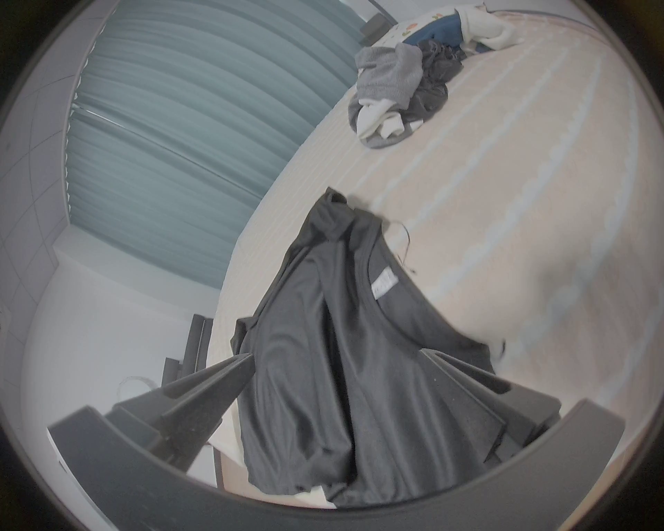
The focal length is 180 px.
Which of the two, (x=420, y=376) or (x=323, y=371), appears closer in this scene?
(x=420, y=376)

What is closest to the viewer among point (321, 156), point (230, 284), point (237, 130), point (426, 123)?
point (426, 123)

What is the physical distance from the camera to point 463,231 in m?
0.140

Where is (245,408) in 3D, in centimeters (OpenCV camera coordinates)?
(-17.9, 29.5, 28.5)

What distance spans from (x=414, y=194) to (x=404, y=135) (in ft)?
0.445

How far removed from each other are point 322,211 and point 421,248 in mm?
128

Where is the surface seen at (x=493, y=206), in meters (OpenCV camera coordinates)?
(0.145, -0.053, 0.122)

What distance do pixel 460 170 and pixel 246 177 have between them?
1654mm

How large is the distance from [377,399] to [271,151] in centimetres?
163.1

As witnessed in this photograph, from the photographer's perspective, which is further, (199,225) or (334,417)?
(199,225)

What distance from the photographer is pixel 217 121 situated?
3.235ft

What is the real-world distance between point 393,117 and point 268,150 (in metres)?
1.388

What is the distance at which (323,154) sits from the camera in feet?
1.759

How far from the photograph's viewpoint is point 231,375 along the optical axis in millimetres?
67

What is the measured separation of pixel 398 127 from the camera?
22.7cm

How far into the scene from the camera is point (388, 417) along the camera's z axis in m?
0.114

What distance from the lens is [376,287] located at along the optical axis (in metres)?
0.190

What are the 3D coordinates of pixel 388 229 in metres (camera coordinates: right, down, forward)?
(0.069, -0.043, 0.210)

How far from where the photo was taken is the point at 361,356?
160 mm

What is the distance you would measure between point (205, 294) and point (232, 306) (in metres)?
2.085

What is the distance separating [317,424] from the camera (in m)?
0.164

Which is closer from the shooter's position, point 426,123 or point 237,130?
point 426,123

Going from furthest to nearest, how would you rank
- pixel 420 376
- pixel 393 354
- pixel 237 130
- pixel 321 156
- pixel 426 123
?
pixel 237 130, pixel 321 156, pixel 426 123, pixel 393 354, pixel 420 376
